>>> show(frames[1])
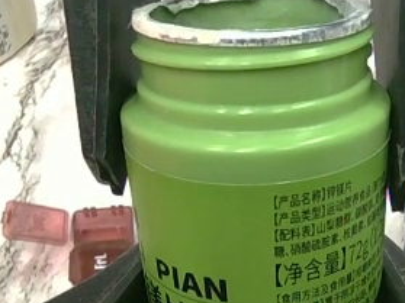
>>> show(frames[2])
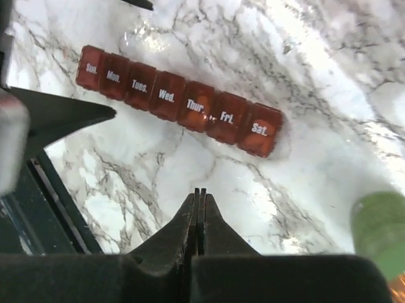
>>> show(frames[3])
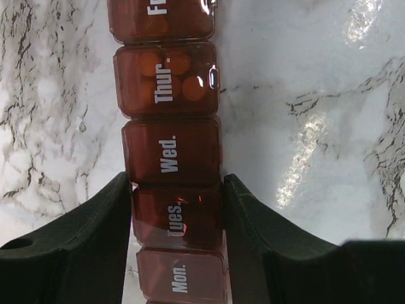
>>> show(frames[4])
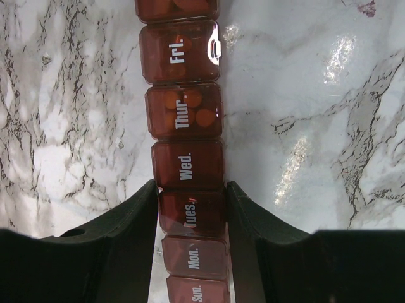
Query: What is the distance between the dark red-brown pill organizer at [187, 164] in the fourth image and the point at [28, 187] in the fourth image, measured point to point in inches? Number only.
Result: 5.3
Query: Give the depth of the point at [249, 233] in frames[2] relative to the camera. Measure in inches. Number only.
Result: 11.2
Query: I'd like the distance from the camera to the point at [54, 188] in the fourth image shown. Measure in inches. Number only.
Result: 7.1
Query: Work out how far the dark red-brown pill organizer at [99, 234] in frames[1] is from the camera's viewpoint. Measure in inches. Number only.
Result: 15.0
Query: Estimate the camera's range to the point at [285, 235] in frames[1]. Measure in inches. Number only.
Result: 3.4
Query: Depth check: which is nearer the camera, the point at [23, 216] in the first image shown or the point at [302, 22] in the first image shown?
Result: point at [302, 22] in the first image shown
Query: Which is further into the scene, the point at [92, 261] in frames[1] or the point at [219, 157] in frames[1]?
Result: point at [92, 261] in frames[1]
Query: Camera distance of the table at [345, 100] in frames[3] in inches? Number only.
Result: 5.6
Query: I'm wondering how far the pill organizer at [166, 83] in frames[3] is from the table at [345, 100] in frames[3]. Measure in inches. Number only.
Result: 3.0
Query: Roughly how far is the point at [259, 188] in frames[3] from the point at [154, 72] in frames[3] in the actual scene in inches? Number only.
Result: 2.9
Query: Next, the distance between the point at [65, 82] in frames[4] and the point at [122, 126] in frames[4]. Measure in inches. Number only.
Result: 1.8
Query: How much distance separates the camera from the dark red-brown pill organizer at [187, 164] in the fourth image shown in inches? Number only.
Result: 5.2
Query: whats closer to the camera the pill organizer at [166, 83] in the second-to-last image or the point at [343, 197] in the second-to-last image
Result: pill organizer at [166, 83] in the second-to-last image
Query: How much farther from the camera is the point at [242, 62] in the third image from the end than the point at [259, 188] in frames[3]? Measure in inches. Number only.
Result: 4.4
